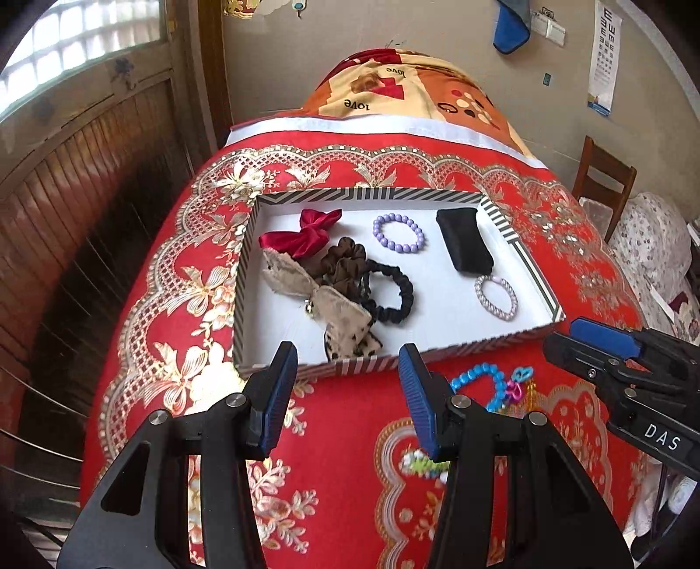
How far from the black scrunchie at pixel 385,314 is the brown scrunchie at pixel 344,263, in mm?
The distance is about 67 mm.
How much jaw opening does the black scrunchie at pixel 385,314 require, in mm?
Just about 54 mm.
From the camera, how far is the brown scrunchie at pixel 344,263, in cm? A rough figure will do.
27 cm, roughly.
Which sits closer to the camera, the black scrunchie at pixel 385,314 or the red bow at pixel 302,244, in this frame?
The black scrunchie is in front.
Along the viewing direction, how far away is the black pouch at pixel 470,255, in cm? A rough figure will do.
It's about 28 cm away.
